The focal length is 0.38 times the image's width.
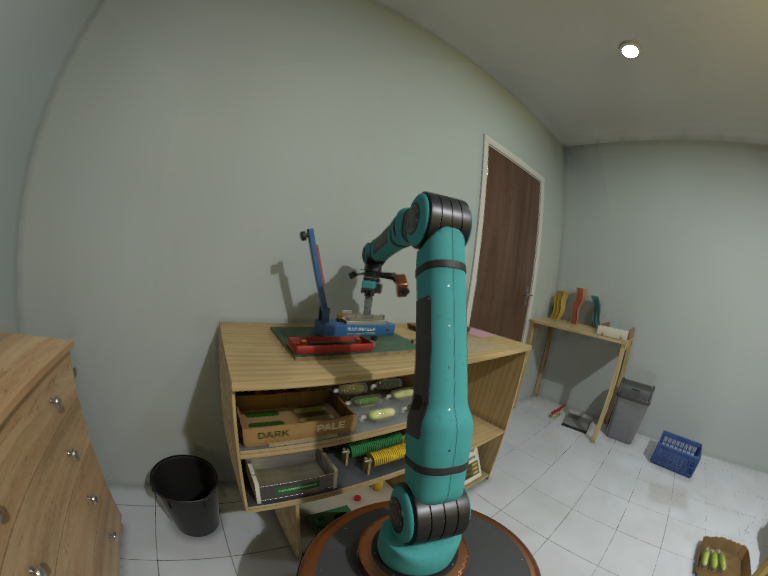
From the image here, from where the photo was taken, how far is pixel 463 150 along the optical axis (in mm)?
1581

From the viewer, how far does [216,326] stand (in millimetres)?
989

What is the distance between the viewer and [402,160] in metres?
1.353

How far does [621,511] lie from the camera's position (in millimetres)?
875

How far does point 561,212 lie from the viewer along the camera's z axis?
2458 millimetres

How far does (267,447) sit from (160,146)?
1063 millimetres

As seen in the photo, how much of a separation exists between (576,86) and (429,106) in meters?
1.222

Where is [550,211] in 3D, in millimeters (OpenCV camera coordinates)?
(1510, -694, 2306)

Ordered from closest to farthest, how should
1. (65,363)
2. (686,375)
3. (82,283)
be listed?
(65,363)
(82,283)
(686,375)

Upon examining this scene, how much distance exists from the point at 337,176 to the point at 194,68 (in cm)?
79.4

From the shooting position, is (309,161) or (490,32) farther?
(490,32)

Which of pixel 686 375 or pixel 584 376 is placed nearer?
pixel 686 375

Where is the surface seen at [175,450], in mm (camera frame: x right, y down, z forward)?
(-902, 703, 906)

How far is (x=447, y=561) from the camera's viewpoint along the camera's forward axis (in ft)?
1.331

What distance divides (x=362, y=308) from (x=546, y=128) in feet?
7.941

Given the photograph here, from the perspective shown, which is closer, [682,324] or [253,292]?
[253,292]

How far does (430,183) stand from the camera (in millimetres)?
1471

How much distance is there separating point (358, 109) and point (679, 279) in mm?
2647

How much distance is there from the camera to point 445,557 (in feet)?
1.324

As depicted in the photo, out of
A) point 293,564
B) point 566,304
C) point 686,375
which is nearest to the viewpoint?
point 293,564

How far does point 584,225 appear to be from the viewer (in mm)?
2288

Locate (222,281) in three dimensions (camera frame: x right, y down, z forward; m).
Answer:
(-0.604, -0.024, 0.984)

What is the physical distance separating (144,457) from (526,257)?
271.2 centimetres
